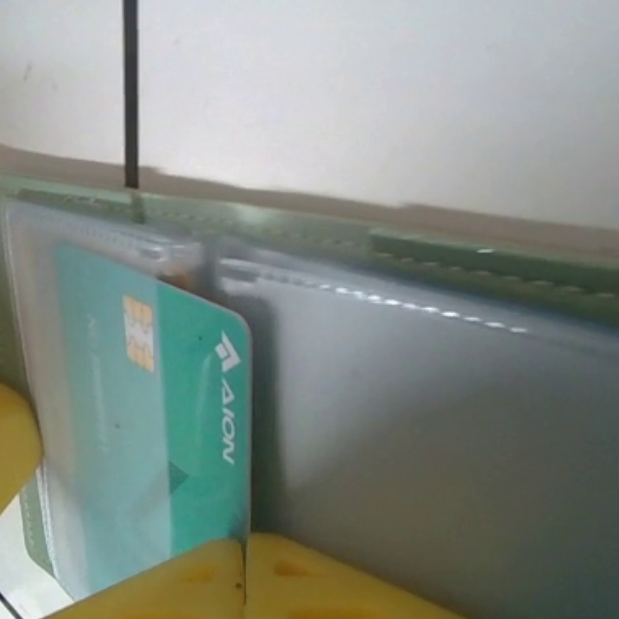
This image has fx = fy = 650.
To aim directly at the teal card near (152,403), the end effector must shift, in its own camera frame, up.
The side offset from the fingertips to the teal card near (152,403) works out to 1.5 cm left.
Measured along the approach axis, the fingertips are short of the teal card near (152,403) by 2.1 cm.
